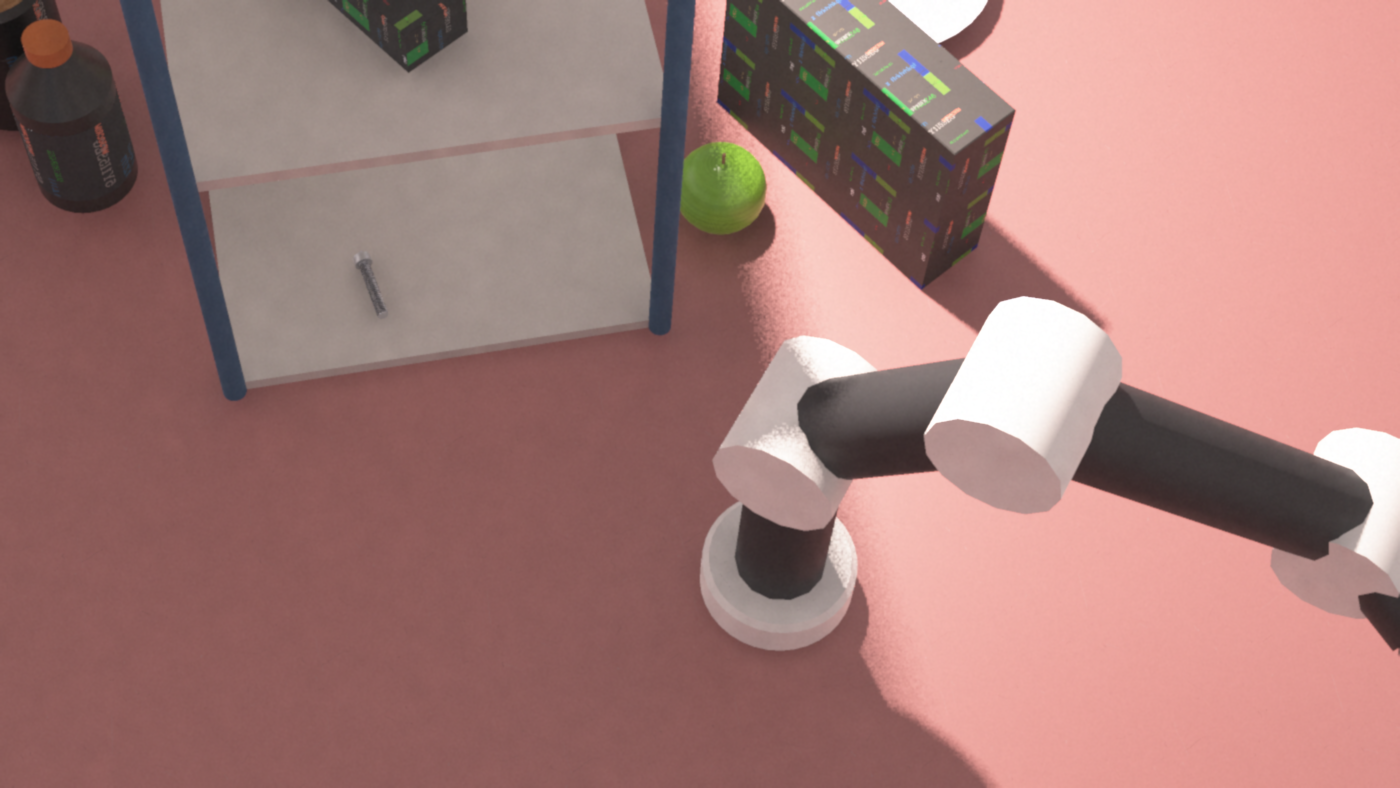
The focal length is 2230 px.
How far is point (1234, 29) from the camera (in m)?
1.695
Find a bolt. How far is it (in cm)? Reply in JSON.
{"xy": [370, 282], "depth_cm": 151.8}
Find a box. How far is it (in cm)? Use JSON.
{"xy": [869, 121], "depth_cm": 148.0}
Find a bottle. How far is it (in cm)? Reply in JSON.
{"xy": [71, 120], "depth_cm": 146.9}
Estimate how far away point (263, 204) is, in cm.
155.7
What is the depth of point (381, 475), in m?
1.465
